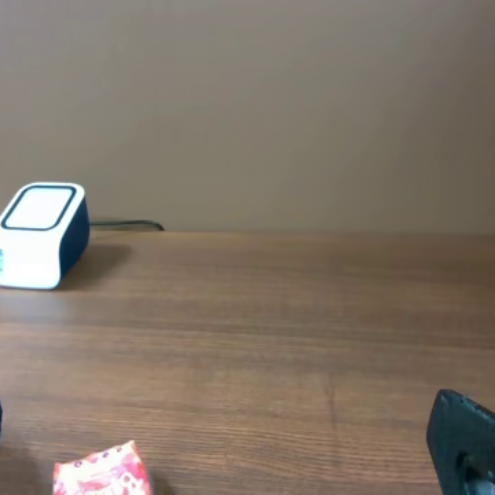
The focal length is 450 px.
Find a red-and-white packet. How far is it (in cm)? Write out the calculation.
Pixel: (106, 473)
Edges: (55, 468), (145, 468)
Span in the image = 145 - 55 = 90 px
Physical span ≈ 5.3 cm
Distance from the camera = focal length × physical span / span in the image = 450 × 5.3 / 90 = 26.5 cm
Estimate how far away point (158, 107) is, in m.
0.565
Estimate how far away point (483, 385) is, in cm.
35.4
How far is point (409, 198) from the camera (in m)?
0.591
